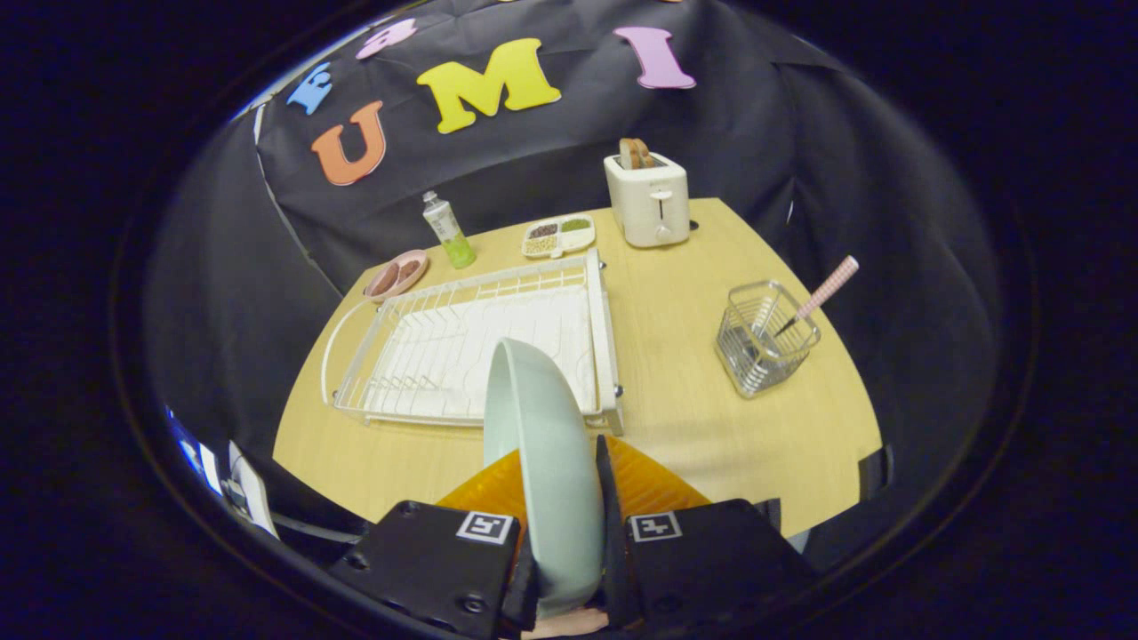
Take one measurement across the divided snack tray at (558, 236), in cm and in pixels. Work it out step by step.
True span ≈ 16.9 cm
Opposite edges: (521, 244), (595, 230)
Apparent span = √((595 - 521)² + (244 - 230)²) = 75 px
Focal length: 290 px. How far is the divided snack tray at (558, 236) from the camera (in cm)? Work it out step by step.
Depth = focal length · true span / apparent span = 290 · 16.9 / 75 = 65.3 cm
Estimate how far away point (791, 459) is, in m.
0.20
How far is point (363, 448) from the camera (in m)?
0.31
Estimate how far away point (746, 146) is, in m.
0.56
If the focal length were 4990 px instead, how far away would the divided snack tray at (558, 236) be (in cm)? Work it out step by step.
Depth = focal length · true span / apparent span = 4990 · 16.9 / 75 = 1124.4 cm
